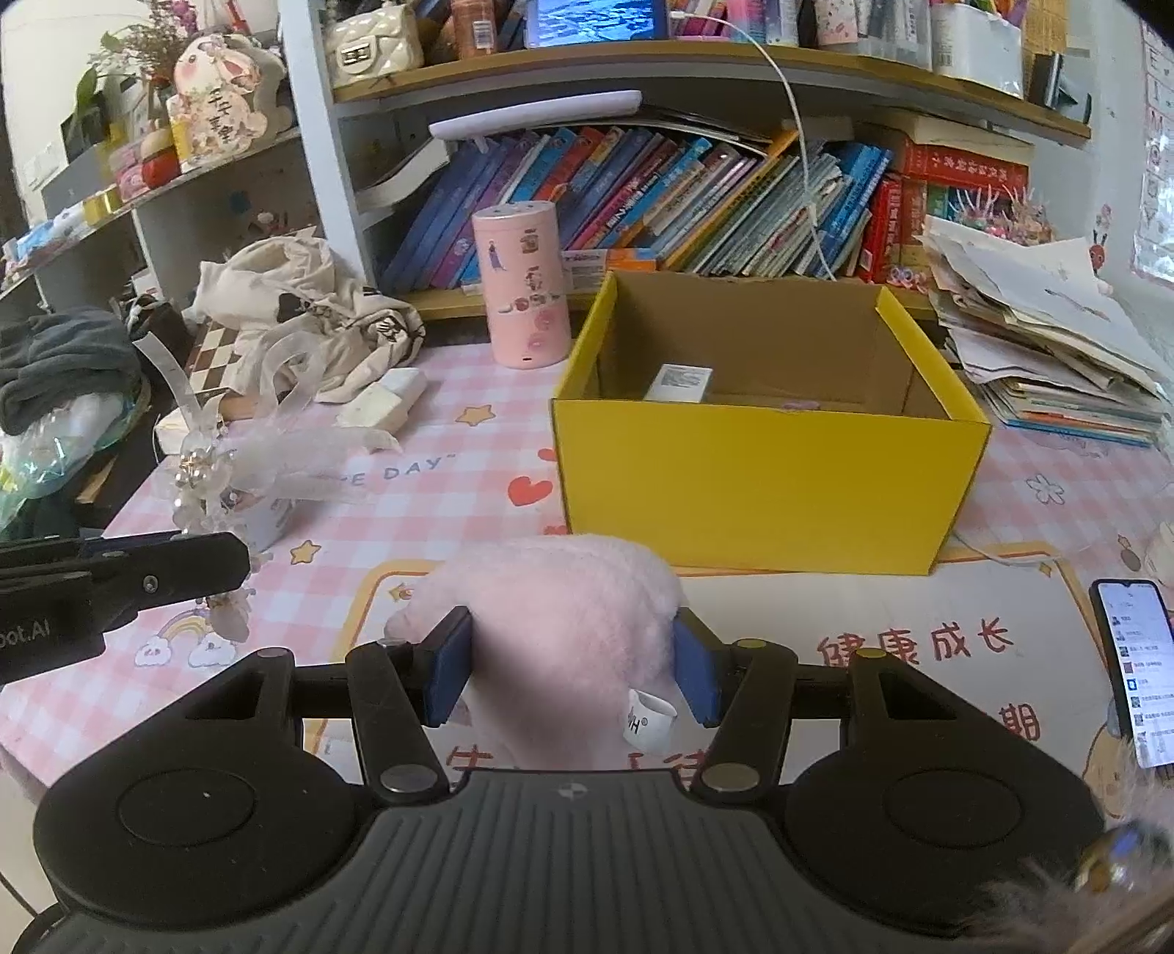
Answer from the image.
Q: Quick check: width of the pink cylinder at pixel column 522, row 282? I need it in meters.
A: 0.08 meters
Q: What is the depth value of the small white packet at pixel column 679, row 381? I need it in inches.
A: 16 inches
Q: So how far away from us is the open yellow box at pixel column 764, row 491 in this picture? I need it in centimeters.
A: 29 centimeters
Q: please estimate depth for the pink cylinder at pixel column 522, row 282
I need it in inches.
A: 20 inches
